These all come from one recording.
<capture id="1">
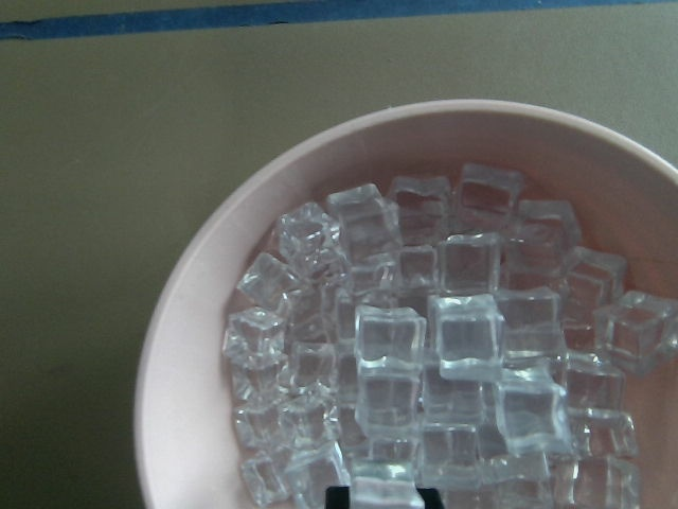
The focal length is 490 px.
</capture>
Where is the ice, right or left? Right.
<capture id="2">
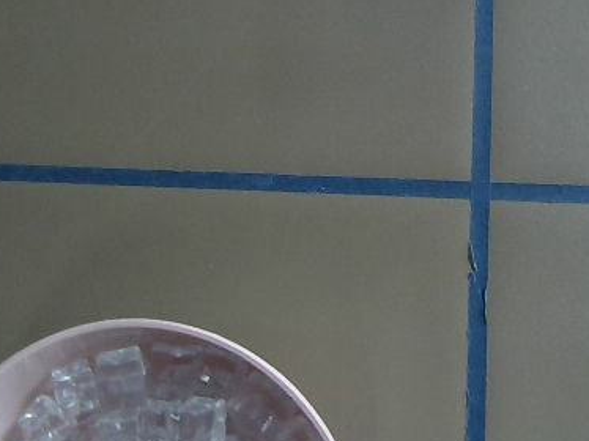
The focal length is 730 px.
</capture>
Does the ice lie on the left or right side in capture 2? Left.
